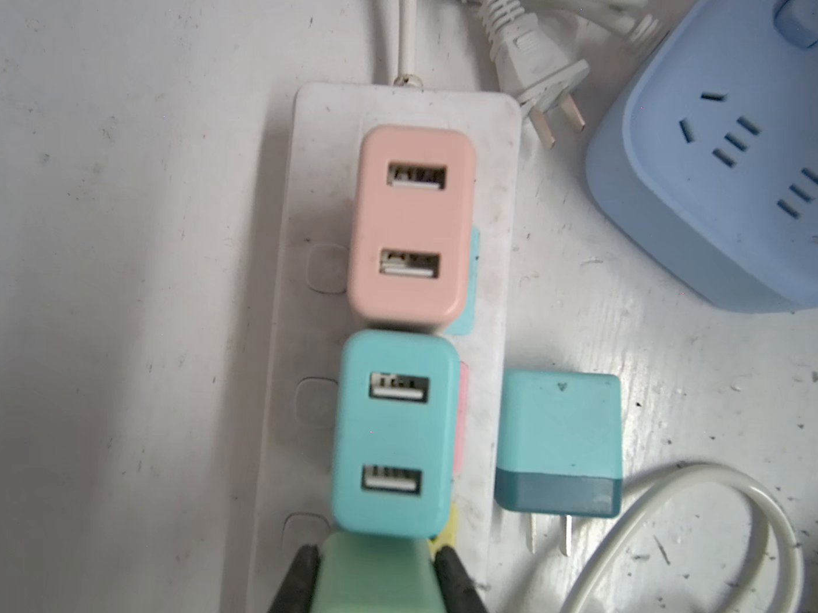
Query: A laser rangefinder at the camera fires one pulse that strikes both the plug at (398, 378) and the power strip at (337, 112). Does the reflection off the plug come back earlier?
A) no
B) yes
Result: B) yes
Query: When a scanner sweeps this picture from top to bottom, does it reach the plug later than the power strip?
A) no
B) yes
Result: B) yes
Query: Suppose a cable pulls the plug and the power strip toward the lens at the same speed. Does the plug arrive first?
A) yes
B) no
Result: A) yes
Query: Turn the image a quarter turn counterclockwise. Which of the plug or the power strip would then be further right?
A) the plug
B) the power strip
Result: A) the plug
